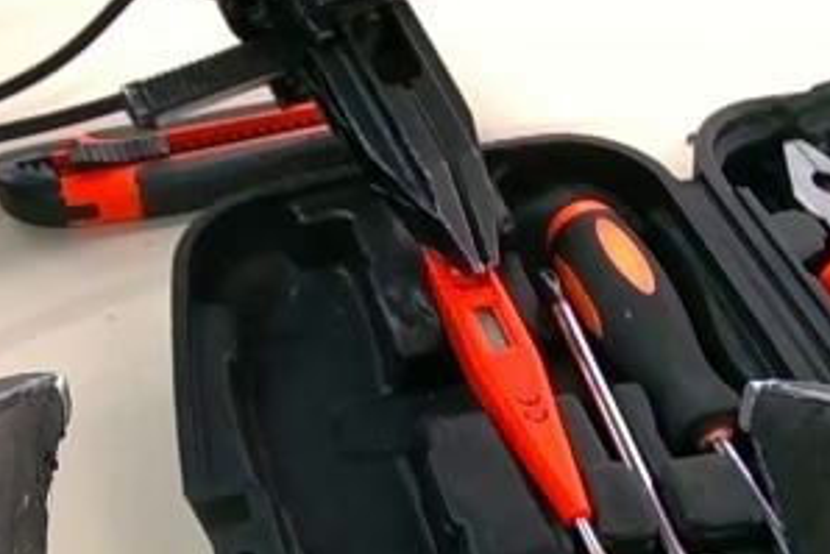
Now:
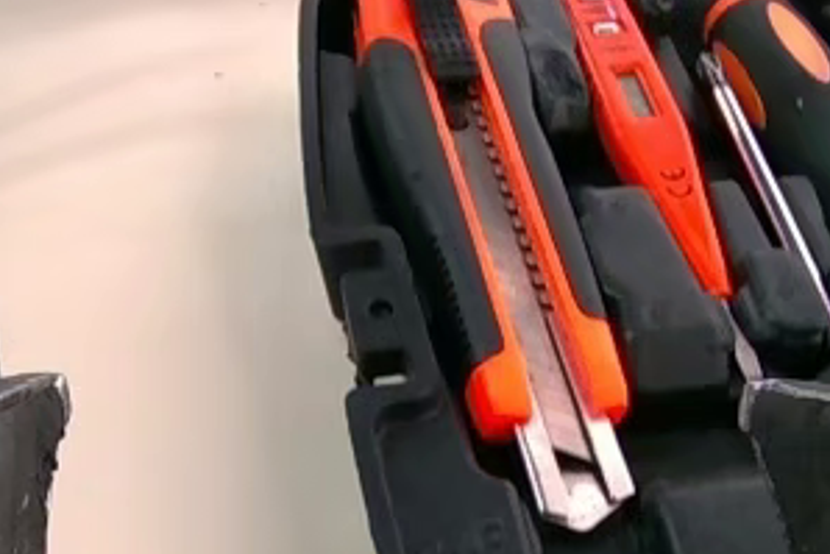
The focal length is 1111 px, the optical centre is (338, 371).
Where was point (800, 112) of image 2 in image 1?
[629, 323]
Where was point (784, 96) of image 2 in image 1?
[614, 308]
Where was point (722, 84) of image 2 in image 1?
[561, 301]
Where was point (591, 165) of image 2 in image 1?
[439, 394]
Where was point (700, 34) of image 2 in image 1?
[542, 248]
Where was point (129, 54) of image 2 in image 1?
[27, 306]
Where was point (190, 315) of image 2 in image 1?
out of view
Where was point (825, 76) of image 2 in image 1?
[649, 287]
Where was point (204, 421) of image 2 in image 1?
out of view
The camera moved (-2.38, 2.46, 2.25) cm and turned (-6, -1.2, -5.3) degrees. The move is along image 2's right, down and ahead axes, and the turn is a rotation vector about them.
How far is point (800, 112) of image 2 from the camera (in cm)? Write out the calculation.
Same point in image 1: (629, 323)
Lens distortion: small
Without the rotation = (629, 323) rotated by (6, 1.2, 5.3) degrees = (665, 234)
Parallax in x = 665 - 800 = -135 px
Pixels from centre = 665 - 338 = 327 px
Depth = (focal length · move right - pixels from centre · move ahead) / parallax = (1111 · (-2.38) - 327 · 2.25) / (-135) = (-2644.18 - 735.75) / (-135) = -3379.93 / (-135) = 25.0 cm
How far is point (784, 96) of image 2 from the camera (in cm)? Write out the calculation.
Same point in image 1: (614, 308)
Lens distortion: small
Without the rotation = (614, 308) rotated by (6, 1.2, 5.3) degrees = (652, 217)
Parallax in x = 652 - 784 = -132 px
Pixels from centre = 652 - 338 = 314 px
Depth = (focal length · move right - pixels from centre · move ahead) / parallax = (1111 · (-2.38) - 314 · 2.25) / (-132) = (-2644.18 - 706.5) / (-132) = -3350.68 / (-132) = 25.4 cm
